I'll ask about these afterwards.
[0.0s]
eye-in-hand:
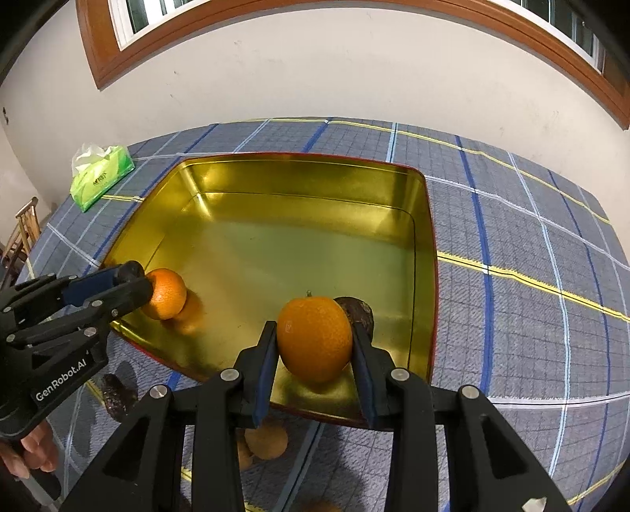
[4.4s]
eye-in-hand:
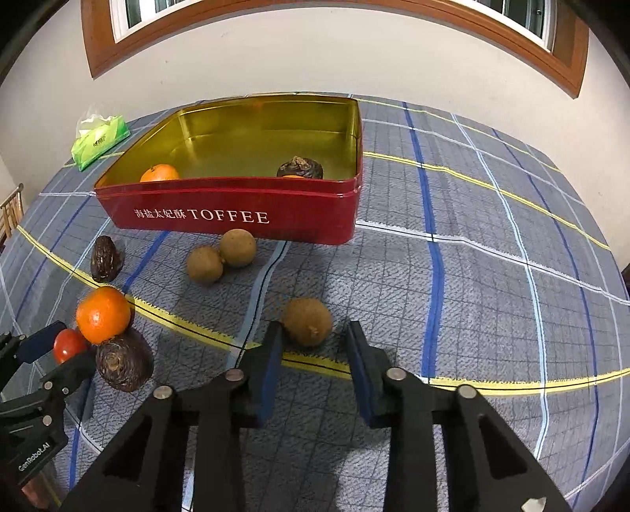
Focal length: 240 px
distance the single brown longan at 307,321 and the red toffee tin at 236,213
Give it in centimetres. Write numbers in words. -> nine centimetres
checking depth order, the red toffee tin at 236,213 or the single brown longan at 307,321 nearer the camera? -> the single brown longan
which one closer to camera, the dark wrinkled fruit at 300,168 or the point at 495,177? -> the dark wrinkled fruit at 300,168
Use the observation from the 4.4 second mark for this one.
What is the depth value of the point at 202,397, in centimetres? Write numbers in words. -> seven centimetres
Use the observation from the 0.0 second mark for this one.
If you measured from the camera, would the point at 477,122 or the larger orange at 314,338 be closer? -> the larger orange at 314,338
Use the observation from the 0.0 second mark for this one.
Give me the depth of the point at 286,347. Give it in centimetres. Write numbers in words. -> ten centimetres
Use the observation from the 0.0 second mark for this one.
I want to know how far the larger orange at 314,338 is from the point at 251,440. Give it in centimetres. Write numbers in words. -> seven centimetres
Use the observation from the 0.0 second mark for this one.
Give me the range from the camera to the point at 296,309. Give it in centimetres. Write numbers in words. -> eleven centimetres
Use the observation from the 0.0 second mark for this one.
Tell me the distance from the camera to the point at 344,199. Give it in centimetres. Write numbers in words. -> twenty-one centimetres
